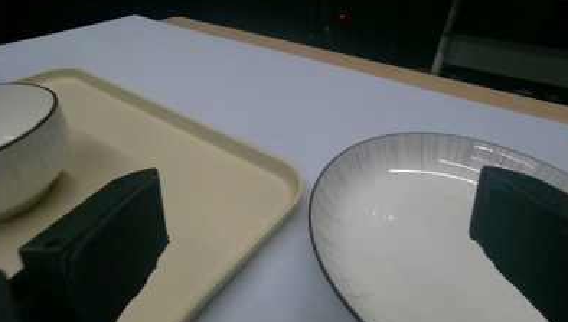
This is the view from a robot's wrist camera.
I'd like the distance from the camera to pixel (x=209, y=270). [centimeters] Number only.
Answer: 18.1
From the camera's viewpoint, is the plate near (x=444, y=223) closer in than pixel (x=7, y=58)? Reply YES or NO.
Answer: YES
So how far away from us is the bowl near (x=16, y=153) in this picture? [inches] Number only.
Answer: 7.1
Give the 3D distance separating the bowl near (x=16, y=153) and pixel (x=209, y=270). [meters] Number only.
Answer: 0.130
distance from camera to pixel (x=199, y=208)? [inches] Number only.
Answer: 8.7
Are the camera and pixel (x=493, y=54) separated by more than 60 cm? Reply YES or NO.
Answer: YES
